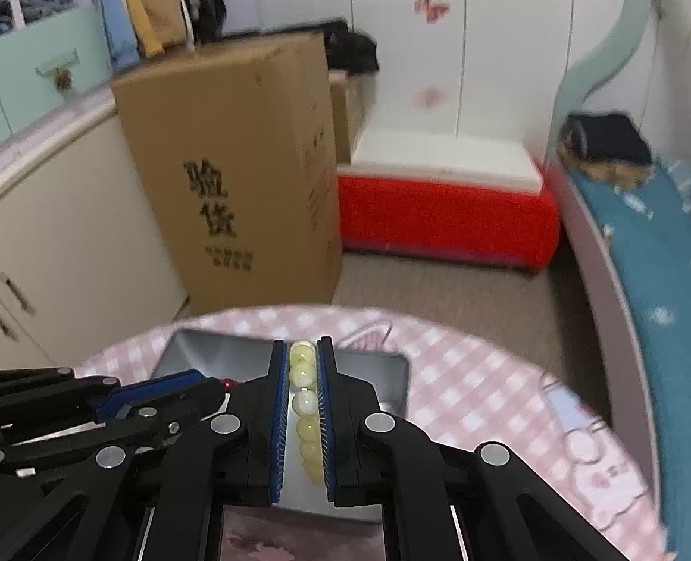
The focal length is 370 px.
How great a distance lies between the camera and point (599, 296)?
81.2cm

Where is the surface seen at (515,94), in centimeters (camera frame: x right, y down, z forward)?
(65.6, -67.4, 114.0)

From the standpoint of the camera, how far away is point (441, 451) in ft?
0.249

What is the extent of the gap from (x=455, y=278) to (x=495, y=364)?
3.556 feet

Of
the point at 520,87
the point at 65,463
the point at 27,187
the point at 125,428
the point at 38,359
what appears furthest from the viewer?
the point at 520,87

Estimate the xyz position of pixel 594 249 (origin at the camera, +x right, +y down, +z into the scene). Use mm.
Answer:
(702, -76, 854)

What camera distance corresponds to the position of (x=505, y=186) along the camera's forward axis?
1085 millimetres

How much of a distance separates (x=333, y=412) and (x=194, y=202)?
35.02 inches

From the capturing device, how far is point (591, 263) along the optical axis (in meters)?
0.873

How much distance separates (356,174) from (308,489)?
3.605ft

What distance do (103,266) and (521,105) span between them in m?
1.477

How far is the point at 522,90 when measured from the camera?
1121 millimetres

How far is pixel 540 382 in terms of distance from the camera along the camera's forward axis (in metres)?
0.247

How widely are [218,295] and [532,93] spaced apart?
133.7 centimetres

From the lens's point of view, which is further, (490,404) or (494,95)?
(494,95)

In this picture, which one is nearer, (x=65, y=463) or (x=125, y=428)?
(x=65, y=463)

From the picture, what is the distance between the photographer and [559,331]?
110.5 centimetres

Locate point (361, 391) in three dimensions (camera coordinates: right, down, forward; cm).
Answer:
(0.5, 2.9, 9.5)

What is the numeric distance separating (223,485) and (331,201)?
1.031 m

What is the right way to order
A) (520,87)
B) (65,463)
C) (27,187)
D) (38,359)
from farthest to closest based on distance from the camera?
(520,87) > (38,359) > (27,187) > (65,463)

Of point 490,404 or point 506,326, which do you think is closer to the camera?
point 490,404

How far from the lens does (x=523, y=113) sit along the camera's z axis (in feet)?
3.887

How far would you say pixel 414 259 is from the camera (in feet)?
4.528
